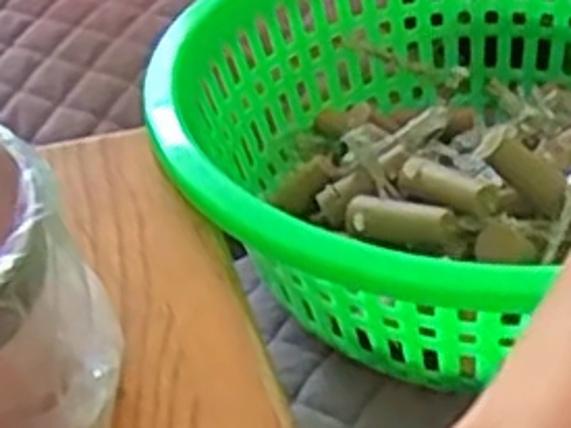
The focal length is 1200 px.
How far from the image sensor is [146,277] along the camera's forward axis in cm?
48.0

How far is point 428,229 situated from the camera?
0.542 meters

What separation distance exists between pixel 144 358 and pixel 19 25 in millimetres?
359

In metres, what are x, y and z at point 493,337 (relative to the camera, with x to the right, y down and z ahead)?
(0.083, 0.049, 0.483)

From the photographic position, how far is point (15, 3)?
0.763 metres

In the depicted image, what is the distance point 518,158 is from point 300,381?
0.474ft

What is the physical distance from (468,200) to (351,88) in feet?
0.571

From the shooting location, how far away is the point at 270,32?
0.671 m

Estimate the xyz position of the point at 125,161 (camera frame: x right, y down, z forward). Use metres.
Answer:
(-0.070, -0.023, 0.527)

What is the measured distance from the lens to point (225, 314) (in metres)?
0.470

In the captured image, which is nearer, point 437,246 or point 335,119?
point 437,246

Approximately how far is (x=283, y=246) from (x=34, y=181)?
0.381ft

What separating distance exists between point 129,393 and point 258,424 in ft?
0.157

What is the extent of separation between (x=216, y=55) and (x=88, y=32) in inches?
6.32

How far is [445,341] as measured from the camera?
494 mm

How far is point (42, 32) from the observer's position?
74.2cm

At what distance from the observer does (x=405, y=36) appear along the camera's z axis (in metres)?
0.695

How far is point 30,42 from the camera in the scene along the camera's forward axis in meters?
0.736

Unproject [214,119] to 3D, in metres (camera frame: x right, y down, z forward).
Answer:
(-0.036, -0.049, 0.617)
